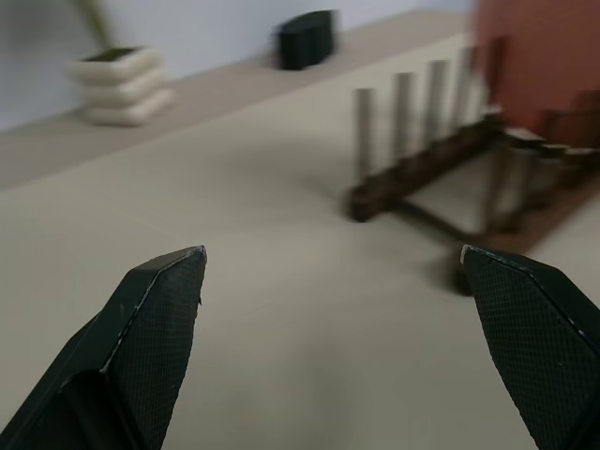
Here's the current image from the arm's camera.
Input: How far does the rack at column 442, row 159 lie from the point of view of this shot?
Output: 0.307 metres or so.
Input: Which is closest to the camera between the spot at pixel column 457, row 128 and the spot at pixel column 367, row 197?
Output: The spot at pixel column 367, row 197 is closer.
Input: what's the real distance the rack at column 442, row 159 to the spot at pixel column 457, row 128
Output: Looks like 0.058 metres.
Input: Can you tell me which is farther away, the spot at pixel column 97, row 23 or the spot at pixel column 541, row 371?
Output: The spot at pixel column 97, row 23, I'd say.
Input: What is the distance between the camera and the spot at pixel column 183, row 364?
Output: Approximately 0.083 metres.
